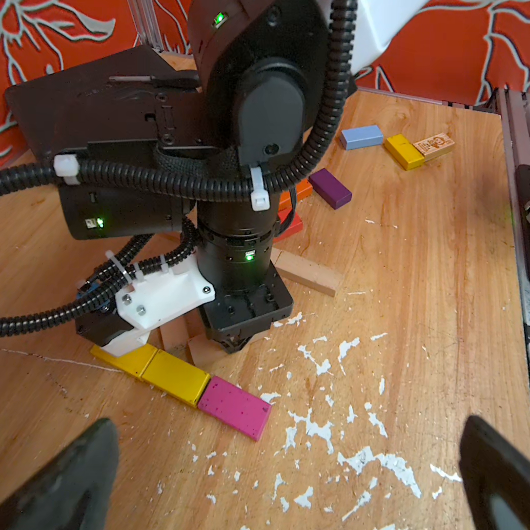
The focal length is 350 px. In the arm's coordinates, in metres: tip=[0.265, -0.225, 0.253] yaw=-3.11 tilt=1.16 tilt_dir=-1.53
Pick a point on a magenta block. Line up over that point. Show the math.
Magenta block: pixel (235, 404)
Spot straight below the gripper: (294, 503)
Gap right in the picture ≈ -0.053 m
Gap up in the picture ≈ 0.068 m
Picture right, in the arm's axes = (cos(yaw), sin(yaw)) = (cos(-3.11), sin(-3.11)) = (-1.000, -0.032)
Picture up, in the arm's axes = (-sin(yaw), cos(yaw)) = (0.032, -1.000)
Move = gap right × picture right + gap up × picture up = -0.053 × (-1.000, -0.032) + 0.068 × (0.032, -1.000) = (0.055, -0.066) m
Target = tip + move = (0.265, -0.225) + (0.055, -0.066) = (0.320, -0.291) m
Distance to move = √(0.055² + (-0.066)²) = 0.086 m
Already lined up (within 0.02 m)? 0.086 ≥ 0.02, so no
